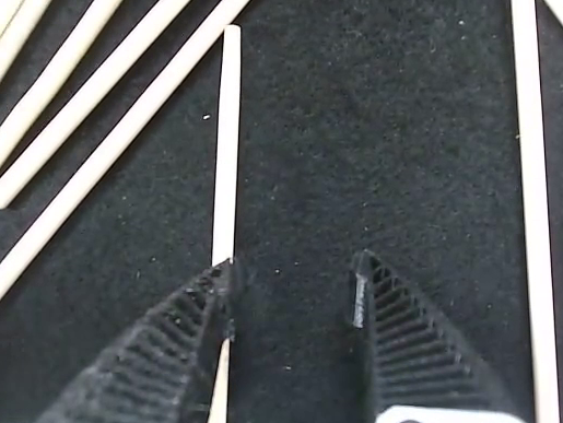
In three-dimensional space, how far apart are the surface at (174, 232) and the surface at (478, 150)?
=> 3.5 inches.
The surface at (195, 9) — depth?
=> 5.6 inches.
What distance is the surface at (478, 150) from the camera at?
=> 5.6 inches.
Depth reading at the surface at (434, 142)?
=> 5.6 inches.
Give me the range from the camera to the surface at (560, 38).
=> 5.7 inches.
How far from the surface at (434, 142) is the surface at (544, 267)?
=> 1.8 inches.
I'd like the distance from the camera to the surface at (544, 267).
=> 5.5 inches.
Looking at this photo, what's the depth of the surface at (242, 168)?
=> 5.6 inches.
